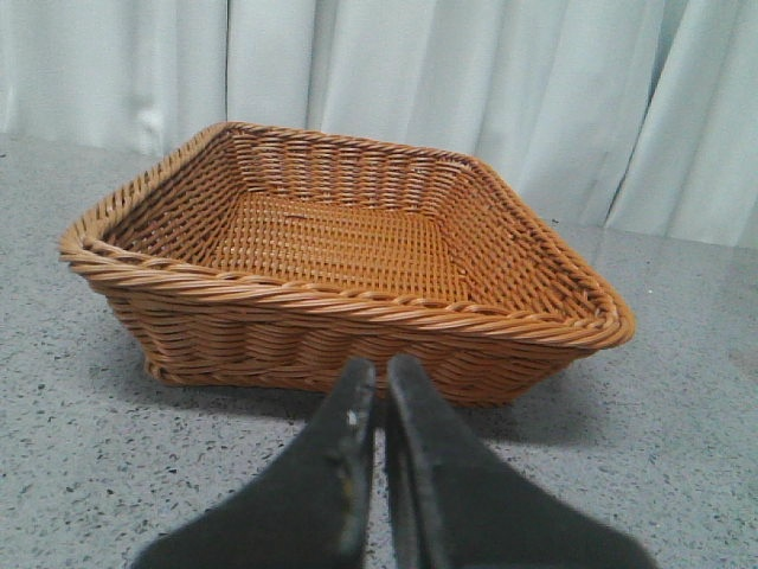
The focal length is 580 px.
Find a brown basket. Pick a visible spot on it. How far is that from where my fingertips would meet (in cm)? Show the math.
Where the fingertips would meet: at (377, 427), depth ≈ 11.6 cm
Brown basket: at (272, 254), depth ≈ 38.2 cm
Forward = object depth − fingertip depth = 38.2 − 11.6 = 26.6 cm
Right of the fingertips ≈ -7.0 cm
Down from the fingertips ≈ -3.7 cm
Distance = √(forward² + right² + down²) = √(26.6² + (-7.0)² + (-3.7)²) = 27.8 cm
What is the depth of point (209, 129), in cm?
45.6
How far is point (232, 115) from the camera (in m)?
0.59
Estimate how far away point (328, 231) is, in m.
0.44
